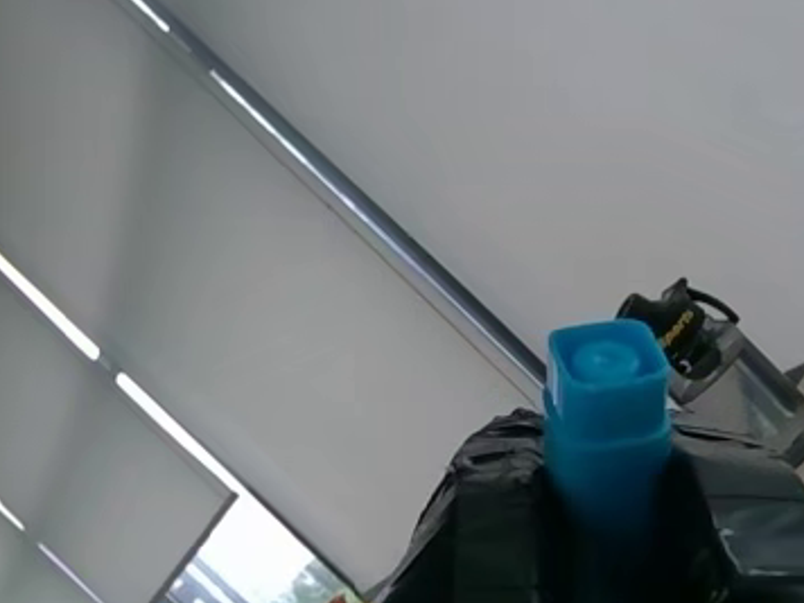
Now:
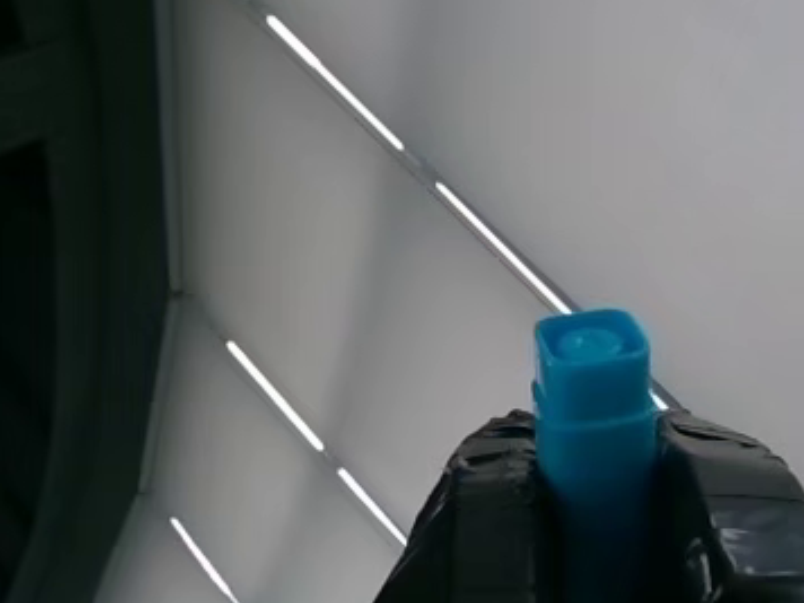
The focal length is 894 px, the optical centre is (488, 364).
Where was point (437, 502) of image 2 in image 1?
on the gripper
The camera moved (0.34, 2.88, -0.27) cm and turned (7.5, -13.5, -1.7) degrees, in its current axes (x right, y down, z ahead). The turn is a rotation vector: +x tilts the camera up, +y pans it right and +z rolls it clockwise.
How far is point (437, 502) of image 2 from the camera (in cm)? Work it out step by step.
Match in image 1: it moves with the camera, so can't triangulate
Depth by eye ≈ 8.2 cm
